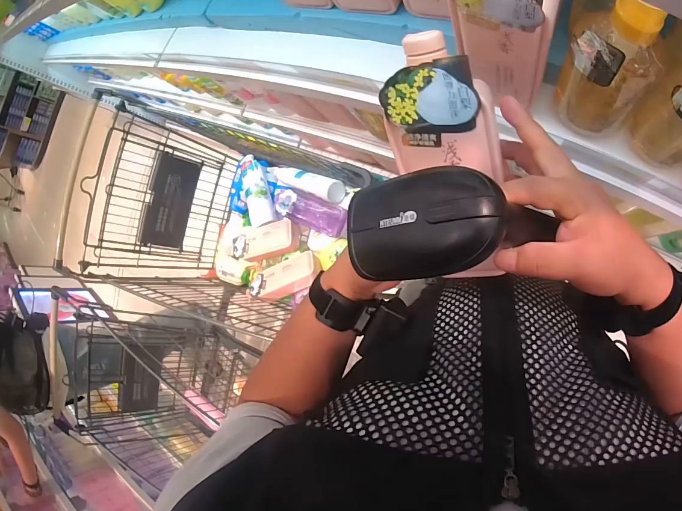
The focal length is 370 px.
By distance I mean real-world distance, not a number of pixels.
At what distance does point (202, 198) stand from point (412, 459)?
1027 mm

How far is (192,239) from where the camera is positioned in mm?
1069

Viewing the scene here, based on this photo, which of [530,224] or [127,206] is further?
[127,206]

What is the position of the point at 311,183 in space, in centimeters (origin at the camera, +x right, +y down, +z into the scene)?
(-7.6, -17.6, 89.7)

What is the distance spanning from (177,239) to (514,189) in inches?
39.11

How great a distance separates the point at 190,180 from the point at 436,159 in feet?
2.98

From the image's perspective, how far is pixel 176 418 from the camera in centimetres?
117.7

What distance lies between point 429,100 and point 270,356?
0.962 ft

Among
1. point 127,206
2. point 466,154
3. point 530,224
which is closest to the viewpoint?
point 530,224

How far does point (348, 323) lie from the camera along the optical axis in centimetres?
36.7

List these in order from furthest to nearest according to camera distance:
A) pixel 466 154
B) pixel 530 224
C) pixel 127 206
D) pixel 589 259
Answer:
1. pixel 127 206
2. pixel 466 154
3. pixel 530 224
4. pixel 589 259

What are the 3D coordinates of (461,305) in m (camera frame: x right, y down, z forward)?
(0.110, 0.047, 0.324)

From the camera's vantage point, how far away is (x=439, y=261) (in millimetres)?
206

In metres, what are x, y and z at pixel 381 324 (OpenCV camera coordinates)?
(0.039, 0.068, 0.355)

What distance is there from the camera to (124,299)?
197.1 centimetres

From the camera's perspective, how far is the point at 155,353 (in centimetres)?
107.6

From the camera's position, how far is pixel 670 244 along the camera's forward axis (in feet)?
1.48

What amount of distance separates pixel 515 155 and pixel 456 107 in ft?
0.28

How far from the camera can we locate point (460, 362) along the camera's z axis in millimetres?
260

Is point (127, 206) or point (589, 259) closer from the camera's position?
point (589, 259)

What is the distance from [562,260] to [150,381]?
3.910ft

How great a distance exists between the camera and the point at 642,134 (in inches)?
10.15
